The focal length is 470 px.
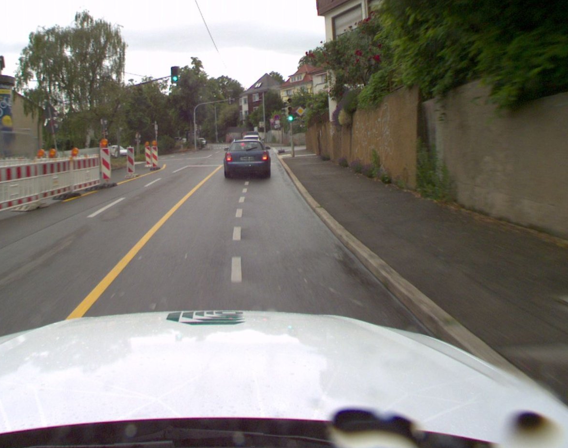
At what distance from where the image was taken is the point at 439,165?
381 inches

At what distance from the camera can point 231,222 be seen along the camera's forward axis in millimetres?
8527

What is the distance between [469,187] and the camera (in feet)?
28.6

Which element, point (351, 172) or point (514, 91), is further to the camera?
point (351, 172)

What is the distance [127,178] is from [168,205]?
8489 millimetres

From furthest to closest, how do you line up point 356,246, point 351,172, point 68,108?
point 68,108, point 351,172, point 356,246

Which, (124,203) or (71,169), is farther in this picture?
(71,169)

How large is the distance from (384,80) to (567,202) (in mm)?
8495

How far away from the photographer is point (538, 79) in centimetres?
655

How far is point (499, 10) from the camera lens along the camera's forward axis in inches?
282

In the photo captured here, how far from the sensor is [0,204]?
8.63 metres

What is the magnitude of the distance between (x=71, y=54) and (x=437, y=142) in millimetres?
30233

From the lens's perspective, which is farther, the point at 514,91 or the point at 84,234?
the point at 84,234

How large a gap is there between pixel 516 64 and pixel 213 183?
10457 millimetres

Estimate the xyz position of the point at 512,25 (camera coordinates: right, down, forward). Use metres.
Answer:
(3.15, -2.79, 6.87)

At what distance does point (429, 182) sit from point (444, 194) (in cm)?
73

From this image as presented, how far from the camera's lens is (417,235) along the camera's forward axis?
6986 mm

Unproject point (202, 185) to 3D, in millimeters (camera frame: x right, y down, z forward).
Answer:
(-2665, -1193, 14729)

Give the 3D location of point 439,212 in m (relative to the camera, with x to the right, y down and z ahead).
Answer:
(2.53, -0.26, 8.66)

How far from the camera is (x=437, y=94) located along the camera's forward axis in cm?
947

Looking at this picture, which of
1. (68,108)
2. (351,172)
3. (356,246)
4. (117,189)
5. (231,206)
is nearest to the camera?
(356,246)

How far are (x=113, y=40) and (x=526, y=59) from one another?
32.3m

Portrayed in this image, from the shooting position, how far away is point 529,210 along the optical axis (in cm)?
715
